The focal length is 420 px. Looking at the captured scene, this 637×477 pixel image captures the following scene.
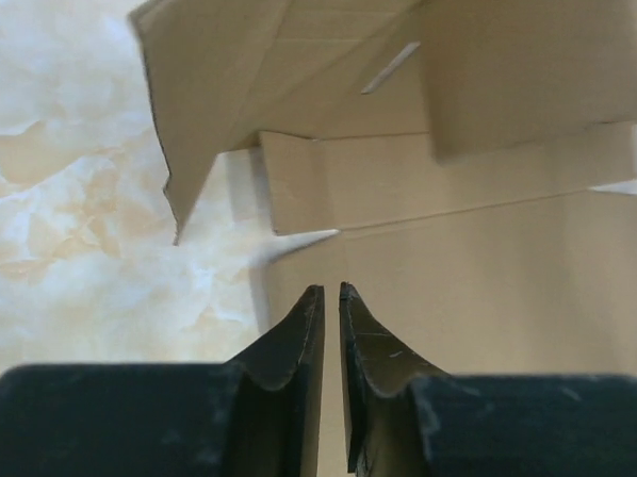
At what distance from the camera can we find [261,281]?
0.243 meters

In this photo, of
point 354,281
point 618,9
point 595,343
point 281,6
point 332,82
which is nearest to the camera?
point 618,9

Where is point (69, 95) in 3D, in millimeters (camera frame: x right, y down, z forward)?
(-125, -72, 211)

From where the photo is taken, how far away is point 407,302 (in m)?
0.280

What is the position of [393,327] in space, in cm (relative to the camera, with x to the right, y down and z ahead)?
(5.0, 5.9, 27.5)

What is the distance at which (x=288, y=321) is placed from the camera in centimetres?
10.7

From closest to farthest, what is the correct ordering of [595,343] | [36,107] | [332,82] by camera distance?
[332,82] → [36,107] → [595,343]

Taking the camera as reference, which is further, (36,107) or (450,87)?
(36,107)

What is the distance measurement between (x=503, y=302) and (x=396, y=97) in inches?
7.24

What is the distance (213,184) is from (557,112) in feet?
0.583

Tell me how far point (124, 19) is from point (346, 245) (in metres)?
0.177

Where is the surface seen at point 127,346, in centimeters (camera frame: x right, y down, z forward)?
(-9.8, 5.6, 21.4)

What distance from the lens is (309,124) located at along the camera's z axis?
23.0 centimetres

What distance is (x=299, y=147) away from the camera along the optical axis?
0.248m

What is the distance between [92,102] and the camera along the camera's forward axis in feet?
0.705

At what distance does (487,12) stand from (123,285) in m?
0.199

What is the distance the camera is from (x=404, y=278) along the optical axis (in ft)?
0.918

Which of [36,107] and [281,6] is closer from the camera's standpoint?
[281,6]

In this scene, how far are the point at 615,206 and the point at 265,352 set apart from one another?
0.407m

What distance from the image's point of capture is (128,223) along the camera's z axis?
0.715 ft

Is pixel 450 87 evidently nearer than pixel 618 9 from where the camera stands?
No

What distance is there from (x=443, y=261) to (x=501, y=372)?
0.099 m

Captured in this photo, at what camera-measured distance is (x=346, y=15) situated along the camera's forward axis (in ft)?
0.434
